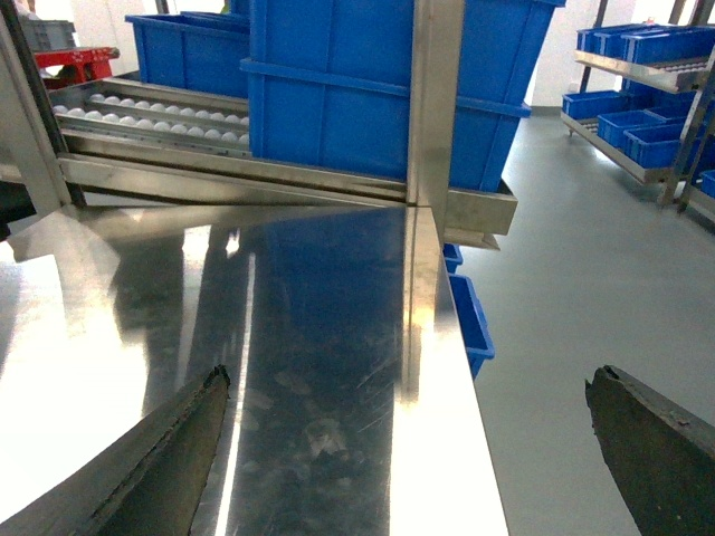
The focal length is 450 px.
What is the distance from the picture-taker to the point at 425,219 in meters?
0.70

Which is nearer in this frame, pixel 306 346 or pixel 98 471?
pixel 98 471

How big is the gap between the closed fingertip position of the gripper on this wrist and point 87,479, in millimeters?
62

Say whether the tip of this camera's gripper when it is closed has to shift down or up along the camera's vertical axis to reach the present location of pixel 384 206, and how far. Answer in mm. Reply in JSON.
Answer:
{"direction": "up", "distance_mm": 142}

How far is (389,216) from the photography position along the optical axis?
70.8 centimetres

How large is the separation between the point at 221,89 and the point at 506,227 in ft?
2.77

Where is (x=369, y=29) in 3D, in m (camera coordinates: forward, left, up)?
(0.684, -0.006, 0.381)

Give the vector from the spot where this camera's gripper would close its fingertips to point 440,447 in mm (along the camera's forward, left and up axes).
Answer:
(224, -46, -101)

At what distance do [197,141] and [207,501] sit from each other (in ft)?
2.60

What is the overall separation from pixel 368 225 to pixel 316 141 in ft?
0.69

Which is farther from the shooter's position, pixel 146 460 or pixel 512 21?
pixel 512 21

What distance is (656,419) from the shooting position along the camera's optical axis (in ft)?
0.25

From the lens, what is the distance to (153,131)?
919 millimetres

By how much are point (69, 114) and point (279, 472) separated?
0.96 metres

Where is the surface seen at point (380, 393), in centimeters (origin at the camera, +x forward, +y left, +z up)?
(37.4, -1.2, -9.7)

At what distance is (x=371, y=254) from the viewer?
0.60m

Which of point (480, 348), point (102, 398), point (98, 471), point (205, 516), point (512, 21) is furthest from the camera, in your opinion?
point (480, 348)

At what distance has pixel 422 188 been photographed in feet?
2.34

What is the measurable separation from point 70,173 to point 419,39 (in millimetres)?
593

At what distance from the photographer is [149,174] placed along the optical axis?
2.422 ft

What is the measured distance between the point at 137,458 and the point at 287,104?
2.479ft

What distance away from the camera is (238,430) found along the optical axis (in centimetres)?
34.0

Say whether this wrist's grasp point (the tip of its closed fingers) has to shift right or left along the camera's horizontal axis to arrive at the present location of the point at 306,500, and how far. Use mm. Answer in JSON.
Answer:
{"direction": "left", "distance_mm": 47}

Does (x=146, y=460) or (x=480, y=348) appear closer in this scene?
(x=146, y=460)

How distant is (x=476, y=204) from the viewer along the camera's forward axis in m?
0.78

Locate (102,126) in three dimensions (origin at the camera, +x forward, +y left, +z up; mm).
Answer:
(907, 537, 308)

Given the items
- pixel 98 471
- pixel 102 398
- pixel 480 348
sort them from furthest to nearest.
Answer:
pixel 480 348, pixel 102 398, pixel 98 471
